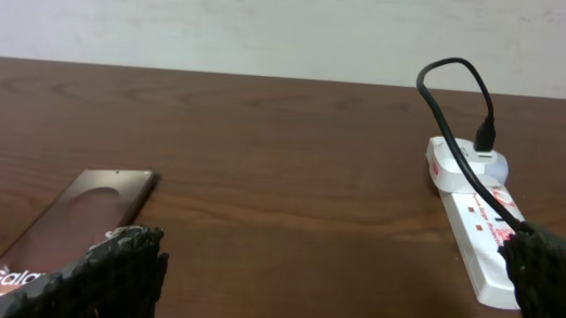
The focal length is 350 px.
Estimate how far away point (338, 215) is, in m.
0.344
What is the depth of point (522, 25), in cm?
55.4
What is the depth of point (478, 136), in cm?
33.9
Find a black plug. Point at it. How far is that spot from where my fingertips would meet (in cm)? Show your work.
Where the fingertips would meet: pixel (326, 260), depth ≈ 9.5 cm
Black plug: pixel (486, 134), depth ≈ 33.2 cm
Ahead = object depth - fingertip depth = 33.2 - 9.5 = 23.7 cm
Right of the fingertips ≈ 15.1 cm
Down from the fingertips ≈ -3.2 cm
Straight-line distance = √(ahead² + right² + down²) = √(23.7² + 15.1² + (-3.2)²) = 28.3 cm
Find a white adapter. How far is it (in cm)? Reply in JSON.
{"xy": [480, 229], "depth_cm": 30.1}
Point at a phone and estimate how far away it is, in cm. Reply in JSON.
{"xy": [98, 203], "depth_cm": 32.7}
